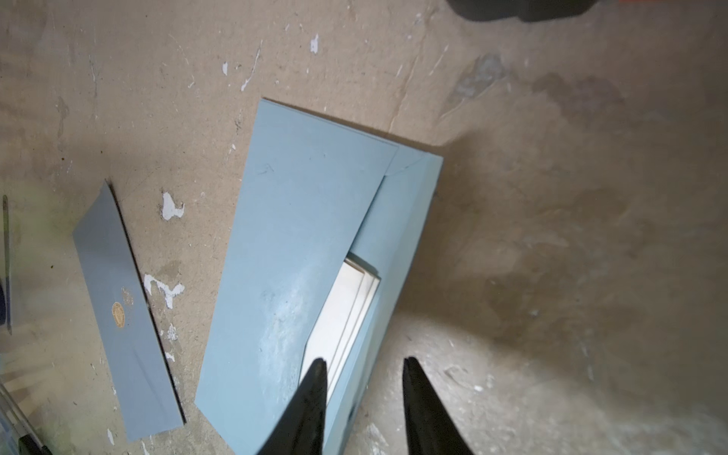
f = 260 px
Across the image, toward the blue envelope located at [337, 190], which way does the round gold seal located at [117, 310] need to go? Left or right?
Right
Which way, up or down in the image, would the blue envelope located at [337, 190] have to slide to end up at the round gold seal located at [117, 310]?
Down
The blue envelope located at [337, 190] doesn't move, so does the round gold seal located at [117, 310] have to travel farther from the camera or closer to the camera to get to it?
Closer
